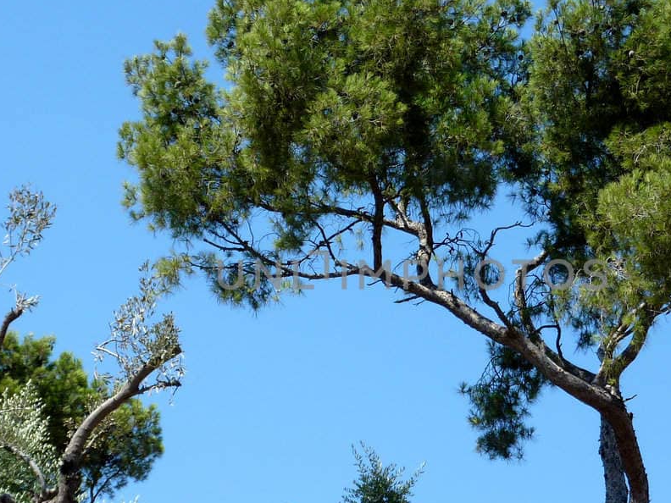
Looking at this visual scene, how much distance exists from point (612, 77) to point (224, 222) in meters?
3.91

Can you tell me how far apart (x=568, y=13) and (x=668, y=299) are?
3.09m

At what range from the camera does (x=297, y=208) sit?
12528mm

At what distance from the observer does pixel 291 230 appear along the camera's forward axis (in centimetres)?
1277

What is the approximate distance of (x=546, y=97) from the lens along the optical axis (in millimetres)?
12970

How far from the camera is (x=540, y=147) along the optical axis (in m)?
13.2

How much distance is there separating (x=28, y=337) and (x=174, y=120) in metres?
6.23

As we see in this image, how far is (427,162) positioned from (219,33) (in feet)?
9.66

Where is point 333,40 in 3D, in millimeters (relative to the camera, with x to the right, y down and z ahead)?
(-17, -2012, 12994)

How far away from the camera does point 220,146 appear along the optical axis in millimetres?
12732

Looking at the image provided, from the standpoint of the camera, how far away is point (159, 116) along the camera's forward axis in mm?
13673

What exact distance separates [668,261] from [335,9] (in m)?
4.13

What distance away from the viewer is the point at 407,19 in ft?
40.6

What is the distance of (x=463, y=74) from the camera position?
12954 mm

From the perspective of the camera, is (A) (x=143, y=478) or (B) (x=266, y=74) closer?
(B) (x=266, y=74)

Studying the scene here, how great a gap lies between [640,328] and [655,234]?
103 cm

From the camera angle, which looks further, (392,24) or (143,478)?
(143,478)

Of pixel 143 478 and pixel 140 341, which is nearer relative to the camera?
pixel 140 341

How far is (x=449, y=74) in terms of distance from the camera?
41.4ft

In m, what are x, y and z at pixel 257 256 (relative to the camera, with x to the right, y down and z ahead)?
(-0.73, 0.04, 13.01)

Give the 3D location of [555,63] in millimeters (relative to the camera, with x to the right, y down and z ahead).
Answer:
(2075, -1772, 12767)
